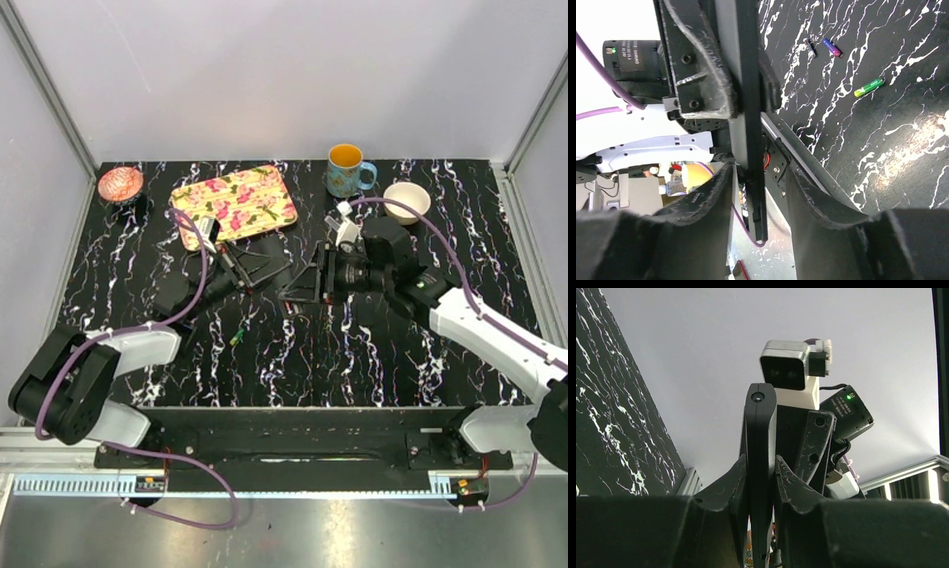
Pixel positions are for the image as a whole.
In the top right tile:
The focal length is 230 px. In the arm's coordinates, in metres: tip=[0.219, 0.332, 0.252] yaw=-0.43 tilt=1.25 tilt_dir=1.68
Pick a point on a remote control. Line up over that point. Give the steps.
Remote control: pixel (751, 117)
Where the gripper would land: (925, 165)
Gap right in the picture ~ 0.038 m (measured parallel to the ground, though from here the point appears left of the landing spot)
Gap up in the picture ~ 0.027 m
Picture right, in the arm's axes = (cos(yaw), sin(yaw)) = (cos(-0.43), sin(-0.43)) = (0.909, -0.417)
Picture up, in the arm's axes = (-sin(yaw), cos(yaw)) = (0.417, 0.909)
Move = gap right * picture right + gap up * picture up = 0.038 * (0.909, -0.417) + 0.027 * (0.417, 0.909) = (0.046, 0.009) m
Goal = tip + move = (0.219, 0.332) + (0.046, 0.009) = (0.265, 0.341) m
Distance to move = sqrt(0.046**2 + 0.009**2) = 0.047 m
Lined up already (within 0.02 m)? 0.047 >= 0.02, so no
